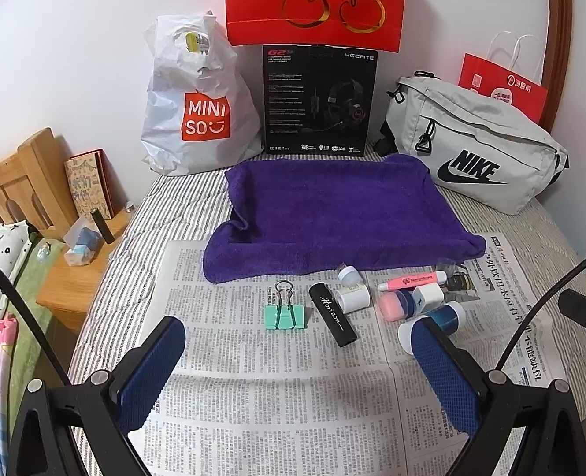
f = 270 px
Measured from the camera, the rounded pink plastic container at [393, 305] is 279 mm away.
Relative to the camera, the wooden bedside shelf at [78, 280] sits at a depth of 522 mm.
Depth-wise, of the plush purple folded towel at [338, 218] and the slim pink highlighter pen at [411, 282], the nearer is the slim pink highlighter pen.
The estimated distance from the spot at [447, 312] to the rounded pink plastic container at [393, 305] is 63 mm.
The picture puts the small white cylindrical jar at [354, 296] at a depth of 280 mm.
The distance between the lens and the spot at [464, 118] is 396 mm.
In terms of distance to the camera, between the spot at [447, 312] and the spot at [450, 188] the larger belongs to the spot at [450, 188].
Comparing the spot at [191, 262] with the spot at [242, 191], the nearer to the camera is the spot at [191, 262].
